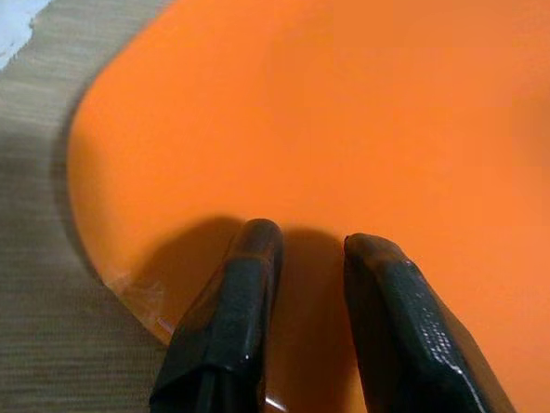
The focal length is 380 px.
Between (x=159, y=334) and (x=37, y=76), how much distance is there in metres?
0.121

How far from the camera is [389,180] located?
123 millimetres

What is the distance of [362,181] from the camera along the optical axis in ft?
0.402

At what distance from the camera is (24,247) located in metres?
0.108

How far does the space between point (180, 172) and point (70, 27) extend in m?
0.113

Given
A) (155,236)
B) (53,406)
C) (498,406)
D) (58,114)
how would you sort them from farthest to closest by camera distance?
1. (58,114)
2. (155,236)
3. (53,406)
4. (498,406)

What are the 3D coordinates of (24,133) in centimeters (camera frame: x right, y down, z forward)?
(-8.8, -2.6, 13.3)

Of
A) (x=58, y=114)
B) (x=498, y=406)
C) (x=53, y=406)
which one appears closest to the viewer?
(x=498, y=406)

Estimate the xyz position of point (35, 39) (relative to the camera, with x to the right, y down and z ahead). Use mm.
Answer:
(-106, -74, 169)

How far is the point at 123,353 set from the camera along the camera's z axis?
9.5cm

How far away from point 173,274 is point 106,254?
21 mm

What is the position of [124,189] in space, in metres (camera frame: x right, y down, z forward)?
(-0.046, -0.005, 0.116)

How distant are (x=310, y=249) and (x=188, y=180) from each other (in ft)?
0.144

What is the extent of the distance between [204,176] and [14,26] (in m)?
0.134

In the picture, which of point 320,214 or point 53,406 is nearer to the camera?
point 53,406

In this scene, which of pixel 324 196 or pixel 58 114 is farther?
pixel 58 114

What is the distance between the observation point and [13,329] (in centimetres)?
9.6

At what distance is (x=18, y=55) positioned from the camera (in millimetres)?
162

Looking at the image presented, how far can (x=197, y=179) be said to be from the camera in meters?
0.119

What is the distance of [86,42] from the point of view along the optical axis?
172 mm

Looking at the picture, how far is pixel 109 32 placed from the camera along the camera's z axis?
0.178 m

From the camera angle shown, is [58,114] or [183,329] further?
[58,114]

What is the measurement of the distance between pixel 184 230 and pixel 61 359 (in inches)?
1.75
